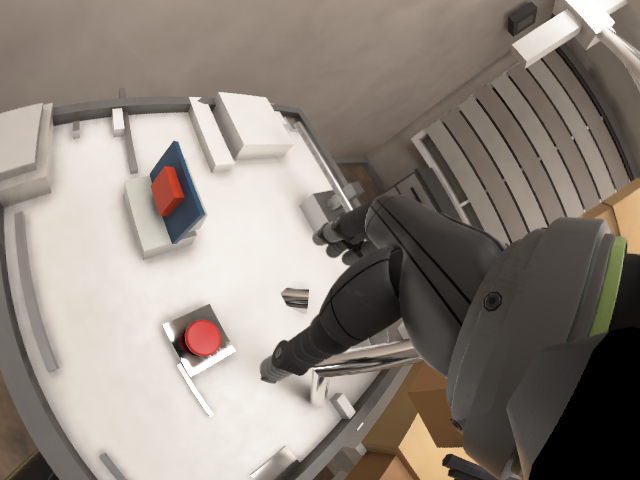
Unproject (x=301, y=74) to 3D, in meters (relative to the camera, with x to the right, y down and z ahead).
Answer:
(-0.098, -0.877, 1.138)

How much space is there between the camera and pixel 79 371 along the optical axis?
21.0cm

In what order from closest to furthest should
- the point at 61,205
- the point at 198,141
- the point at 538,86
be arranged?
the point at 61,205 < the point at 198,141 < the point at 538,86

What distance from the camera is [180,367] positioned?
1.041 feet

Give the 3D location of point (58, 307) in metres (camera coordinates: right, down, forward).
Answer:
(-0.395, 0.102, 0.224)

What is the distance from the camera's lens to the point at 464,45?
1343 millimetres

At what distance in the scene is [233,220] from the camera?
511 millimetres

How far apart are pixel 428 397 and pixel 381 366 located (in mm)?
169

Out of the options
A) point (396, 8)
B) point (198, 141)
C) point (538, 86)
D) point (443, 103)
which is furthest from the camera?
point (443, 103)

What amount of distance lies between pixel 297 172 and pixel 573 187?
2.714 m

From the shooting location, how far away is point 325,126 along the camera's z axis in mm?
1828

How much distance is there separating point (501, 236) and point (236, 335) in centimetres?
274.3

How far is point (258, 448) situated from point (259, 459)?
0.023 meters

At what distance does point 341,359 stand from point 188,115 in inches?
25.44

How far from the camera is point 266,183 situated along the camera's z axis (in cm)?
61.9

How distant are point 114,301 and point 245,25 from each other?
99.9 cm

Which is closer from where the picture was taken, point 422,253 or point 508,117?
point 422,253

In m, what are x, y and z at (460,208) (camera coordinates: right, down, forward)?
(1.531, -0.343, 2.448)

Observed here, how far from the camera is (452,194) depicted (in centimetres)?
245.4

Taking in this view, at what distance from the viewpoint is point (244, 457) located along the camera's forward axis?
305mm

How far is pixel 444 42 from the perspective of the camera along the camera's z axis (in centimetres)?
125.5

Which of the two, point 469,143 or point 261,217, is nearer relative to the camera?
point 261,217

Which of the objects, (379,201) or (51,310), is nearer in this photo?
(379,201)
